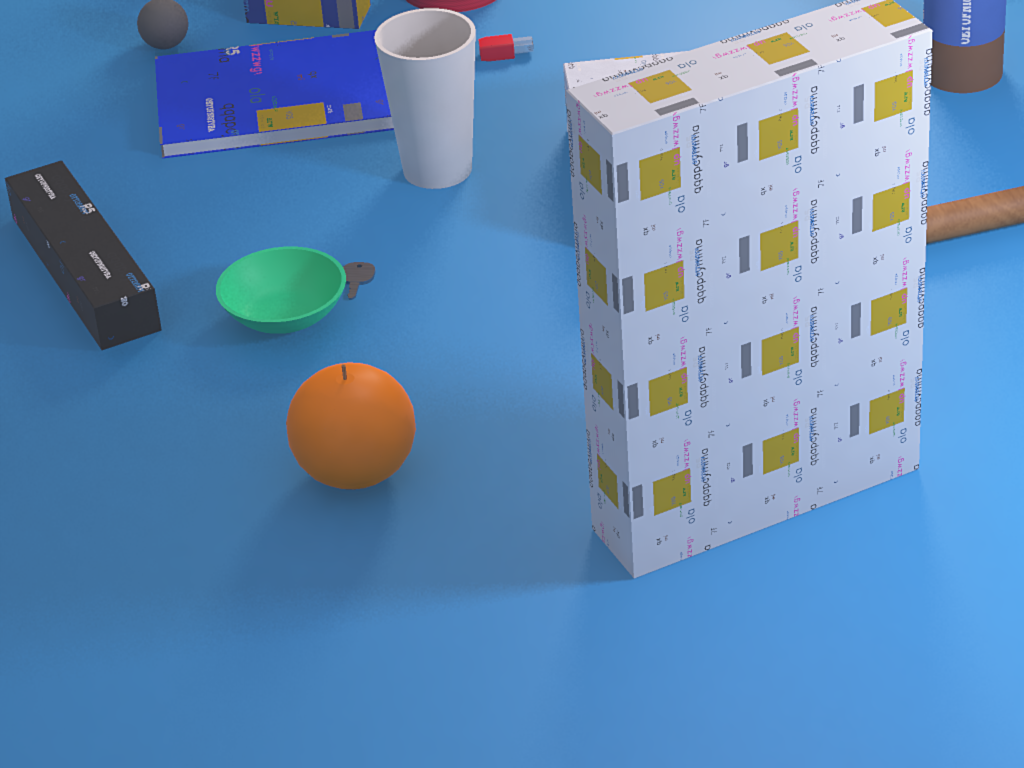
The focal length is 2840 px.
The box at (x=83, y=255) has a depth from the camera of one hundred ninety-three centimetres.
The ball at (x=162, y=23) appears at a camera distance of two hundred nineteen centimetres.
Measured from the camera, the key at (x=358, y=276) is one hundred ninety-five centimetres away.
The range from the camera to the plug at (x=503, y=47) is two hundred seventeen centimetres.
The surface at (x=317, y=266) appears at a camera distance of one hundred ninety-four centimetres.
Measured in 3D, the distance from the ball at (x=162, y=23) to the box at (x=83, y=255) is thirty-two centimetres.
